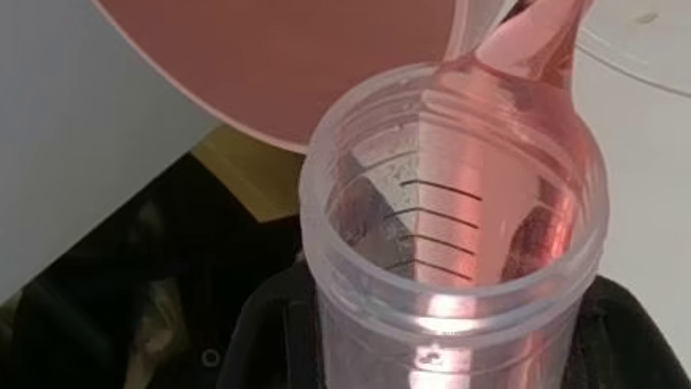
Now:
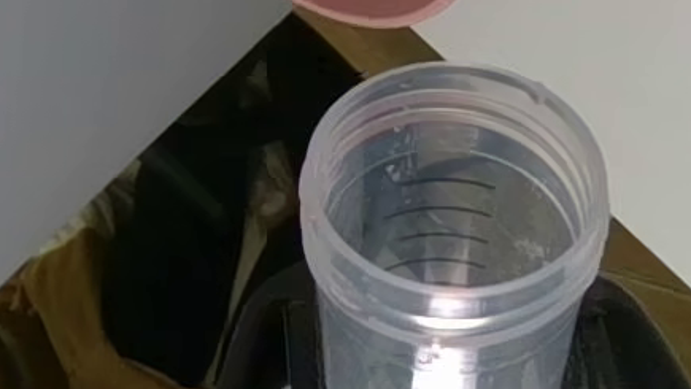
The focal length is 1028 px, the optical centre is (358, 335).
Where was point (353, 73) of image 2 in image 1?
[246, 214]
